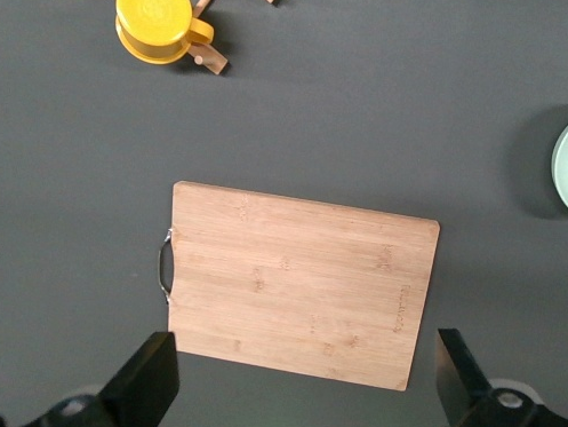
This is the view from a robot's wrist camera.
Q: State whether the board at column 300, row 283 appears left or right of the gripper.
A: It's left for the board at column 300, row 283.
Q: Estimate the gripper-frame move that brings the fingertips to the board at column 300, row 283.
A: Move 36 mm to the left, 90 mm down and 395 mm forward.
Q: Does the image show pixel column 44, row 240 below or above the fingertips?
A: In the image, pixel column 44, row 240 is above the fingertips.
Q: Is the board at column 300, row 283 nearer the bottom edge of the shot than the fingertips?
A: No.
